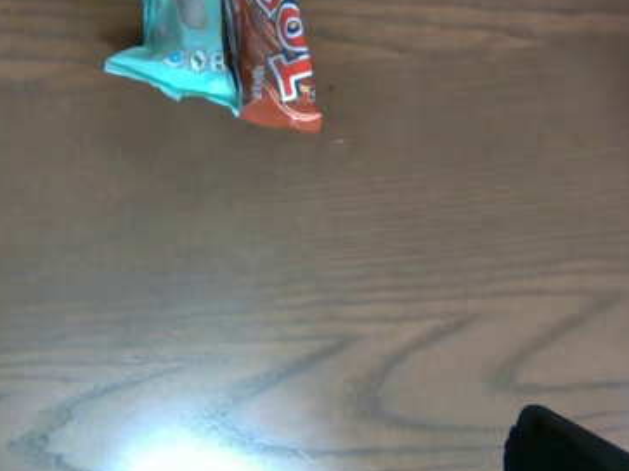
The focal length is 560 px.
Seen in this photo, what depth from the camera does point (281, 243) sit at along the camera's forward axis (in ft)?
1.179

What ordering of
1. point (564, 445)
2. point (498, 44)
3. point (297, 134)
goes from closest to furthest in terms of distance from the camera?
point (564, 445), point (297, 134), point (498, 44)

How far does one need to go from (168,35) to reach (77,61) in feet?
0.225

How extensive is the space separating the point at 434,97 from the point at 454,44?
41 millimetres

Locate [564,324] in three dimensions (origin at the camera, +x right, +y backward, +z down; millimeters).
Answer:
(167, -409, 61)

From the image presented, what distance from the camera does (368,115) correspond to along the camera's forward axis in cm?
37.9

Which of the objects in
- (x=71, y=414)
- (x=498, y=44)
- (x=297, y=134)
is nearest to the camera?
(x=71, y=414)

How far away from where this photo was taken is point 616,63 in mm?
430

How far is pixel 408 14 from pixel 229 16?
125 mm

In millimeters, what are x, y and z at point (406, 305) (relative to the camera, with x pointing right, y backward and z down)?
(58, -379, 46)

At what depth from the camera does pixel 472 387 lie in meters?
0.389

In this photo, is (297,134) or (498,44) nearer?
(297,134)

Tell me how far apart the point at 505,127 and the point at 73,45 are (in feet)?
0.948

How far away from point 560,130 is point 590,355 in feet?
0.513

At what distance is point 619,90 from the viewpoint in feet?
1.409

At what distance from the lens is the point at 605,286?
0.419 meters

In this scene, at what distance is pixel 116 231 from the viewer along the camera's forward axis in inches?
13.08

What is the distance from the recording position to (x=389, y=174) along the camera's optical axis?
1.249 ft

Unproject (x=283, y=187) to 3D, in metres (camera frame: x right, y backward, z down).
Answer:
(-0.021, -0.361, -0.030)

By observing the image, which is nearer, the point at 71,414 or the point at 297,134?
the point at 71,414

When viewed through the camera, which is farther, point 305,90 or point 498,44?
point 498,44

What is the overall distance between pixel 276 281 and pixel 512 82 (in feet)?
0.701

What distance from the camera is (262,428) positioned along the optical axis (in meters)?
0.350
